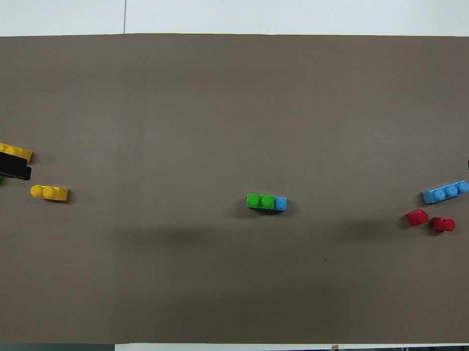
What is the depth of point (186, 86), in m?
0.885
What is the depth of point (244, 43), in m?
0.892
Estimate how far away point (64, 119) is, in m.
0.879
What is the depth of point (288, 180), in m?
0.856
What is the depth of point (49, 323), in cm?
81.0
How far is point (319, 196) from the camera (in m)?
0.853
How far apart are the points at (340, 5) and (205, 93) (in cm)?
44.2
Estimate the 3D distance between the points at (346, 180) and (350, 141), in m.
0.104
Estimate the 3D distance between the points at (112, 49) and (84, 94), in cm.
14.2
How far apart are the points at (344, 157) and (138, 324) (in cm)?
66.0
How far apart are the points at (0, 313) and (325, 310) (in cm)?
79.2
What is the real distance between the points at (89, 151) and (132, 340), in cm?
48.4
